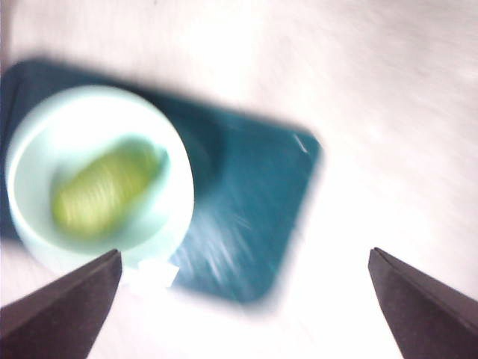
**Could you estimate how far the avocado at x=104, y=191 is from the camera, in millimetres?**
About 228 millimetres.

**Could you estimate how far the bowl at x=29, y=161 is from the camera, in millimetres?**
About 221 millimetres.

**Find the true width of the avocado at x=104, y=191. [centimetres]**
About 4 centimetres.

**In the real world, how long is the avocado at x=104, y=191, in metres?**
About 0.09 metres.

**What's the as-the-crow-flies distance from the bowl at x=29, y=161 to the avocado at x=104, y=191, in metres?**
About 0.05 metres.

